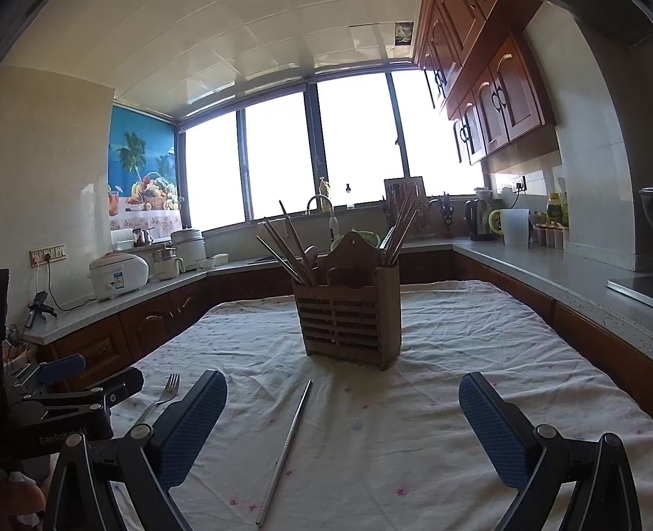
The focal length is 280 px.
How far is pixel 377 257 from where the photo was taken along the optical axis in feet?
1.322

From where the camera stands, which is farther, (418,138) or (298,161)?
(298,161)

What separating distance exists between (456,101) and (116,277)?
7.129 feet

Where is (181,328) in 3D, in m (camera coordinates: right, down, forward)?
(-0.787, 0.321, 1.331)

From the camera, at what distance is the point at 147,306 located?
111.8 cm

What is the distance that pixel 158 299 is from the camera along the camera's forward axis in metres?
1.200

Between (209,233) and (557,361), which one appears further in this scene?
(209,233)

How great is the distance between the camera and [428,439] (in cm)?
20.6

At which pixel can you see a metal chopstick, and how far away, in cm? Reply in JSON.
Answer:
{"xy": [286, 449], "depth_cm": 22.0}

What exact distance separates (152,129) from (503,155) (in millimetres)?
2678

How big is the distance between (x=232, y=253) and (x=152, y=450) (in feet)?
7.423

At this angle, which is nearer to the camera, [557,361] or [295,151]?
[557,361]

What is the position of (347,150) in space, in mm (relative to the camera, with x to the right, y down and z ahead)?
(154, -913, 2085)

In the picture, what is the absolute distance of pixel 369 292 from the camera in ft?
1.139

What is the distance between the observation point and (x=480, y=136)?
4.093ft

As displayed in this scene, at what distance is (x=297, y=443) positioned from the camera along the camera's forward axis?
0.754 feet

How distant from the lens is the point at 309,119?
2.100 m

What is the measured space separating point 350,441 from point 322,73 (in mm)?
2531
